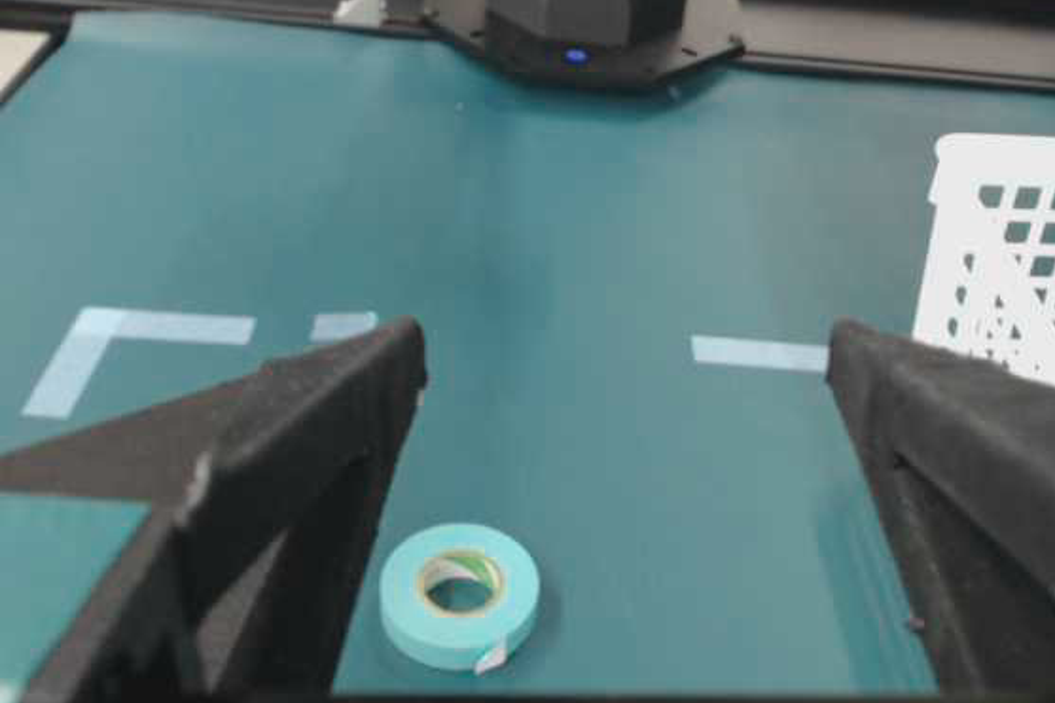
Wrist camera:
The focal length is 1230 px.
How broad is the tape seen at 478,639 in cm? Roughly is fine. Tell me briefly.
roughly 5cm

